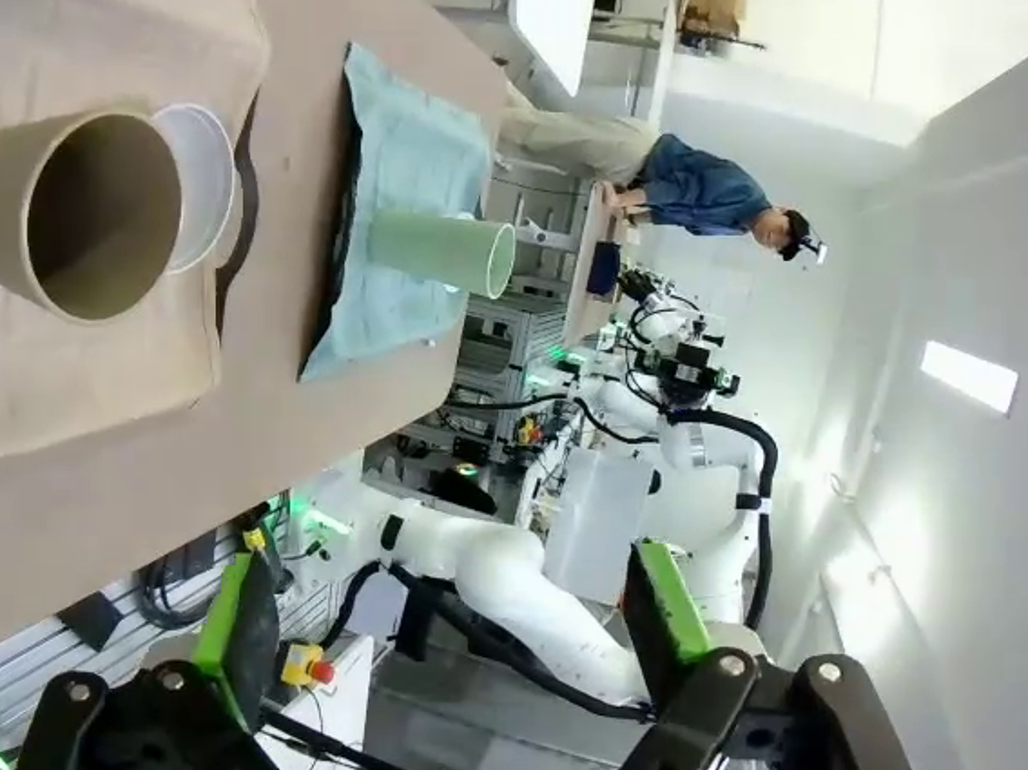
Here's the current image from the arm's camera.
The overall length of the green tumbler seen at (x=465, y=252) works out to 7 inches.
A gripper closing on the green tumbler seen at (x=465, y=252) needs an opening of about 3 inches.
